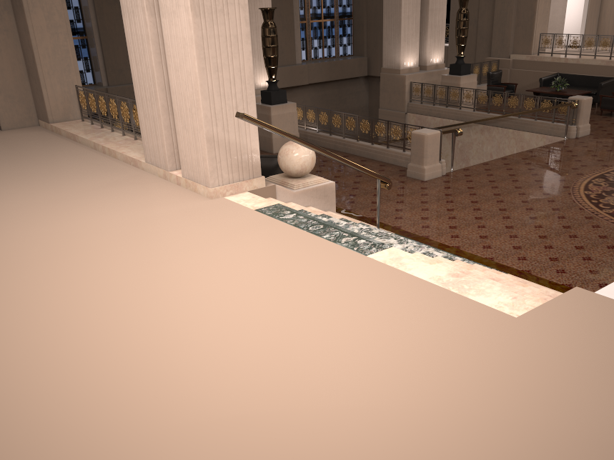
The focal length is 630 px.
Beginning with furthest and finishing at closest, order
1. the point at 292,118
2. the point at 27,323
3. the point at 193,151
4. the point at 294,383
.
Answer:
the point at 292,118 > the point at 193,151 > the point at 27,323 > the point at 294,383

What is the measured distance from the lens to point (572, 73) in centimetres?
1843

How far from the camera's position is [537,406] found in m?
3.37

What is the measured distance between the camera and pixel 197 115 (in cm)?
713

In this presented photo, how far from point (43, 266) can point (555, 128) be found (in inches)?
466

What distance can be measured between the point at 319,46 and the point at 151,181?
1790 cm

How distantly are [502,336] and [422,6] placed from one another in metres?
15.3

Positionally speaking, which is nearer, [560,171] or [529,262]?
[529,262]

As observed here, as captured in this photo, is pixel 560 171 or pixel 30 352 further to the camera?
pixel 560 171

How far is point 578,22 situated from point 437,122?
29.8ft

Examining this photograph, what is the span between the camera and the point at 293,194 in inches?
316

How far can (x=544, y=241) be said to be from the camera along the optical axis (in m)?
8.31

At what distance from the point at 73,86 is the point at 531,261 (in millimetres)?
8550

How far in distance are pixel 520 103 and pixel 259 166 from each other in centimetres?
928

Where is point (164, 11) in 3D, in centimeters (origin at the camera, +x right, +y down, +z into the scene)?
(-153, -233, 714)

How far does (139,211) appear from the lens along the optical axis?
7.01 m

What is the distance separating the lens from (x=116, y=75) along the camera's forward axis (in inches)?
775

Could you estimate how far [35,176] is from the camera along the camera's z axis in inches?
340

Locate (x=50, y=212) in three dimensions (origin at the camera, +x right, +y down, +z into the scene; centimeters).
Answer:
(-284, -18, 711)

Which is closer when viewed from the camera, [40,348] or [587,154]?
[40,348]

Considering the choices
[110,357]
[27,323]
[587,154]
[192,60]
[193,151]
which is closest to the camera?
[110,357]

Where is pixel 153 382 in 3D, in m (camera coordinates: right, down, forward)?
(-0.94, 0.93, 3.78)

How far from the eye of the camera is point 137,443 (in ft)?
10.6
